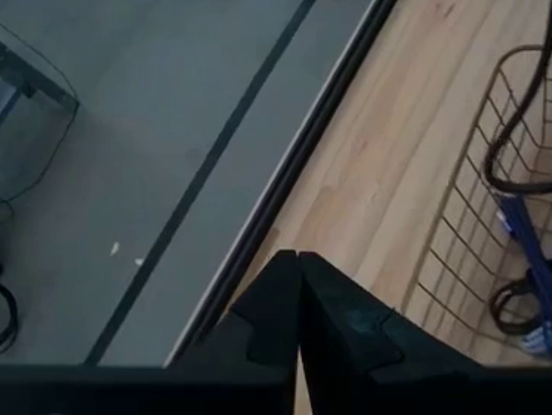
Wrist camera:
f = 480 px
lens-to-point at (327, 2) distance:
2.05 meters
the point at (175, 171) camera depth:
2.05 meters
real distance the point at (281, 36) to the point at (175, 171):
0.75 meters
distance the point at (91, 215) to the point at (327, 2):
1.43 meters
closest between the point at (466, 349) and the point at (372, 82):
the point at (466, 349)
farthest of the point at (281, 36) and the point at (345, 105):
the point at (281, 36)
